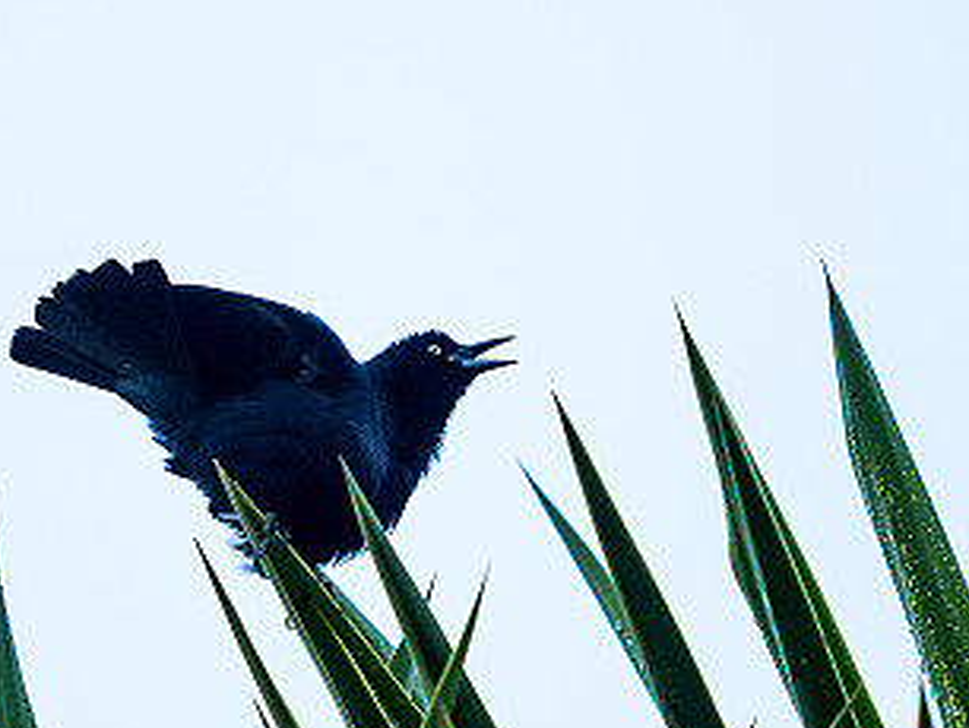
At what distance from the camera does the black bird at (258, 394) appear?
roughly 169.9cm
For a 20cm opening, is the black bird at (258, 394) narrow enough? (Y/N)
Y
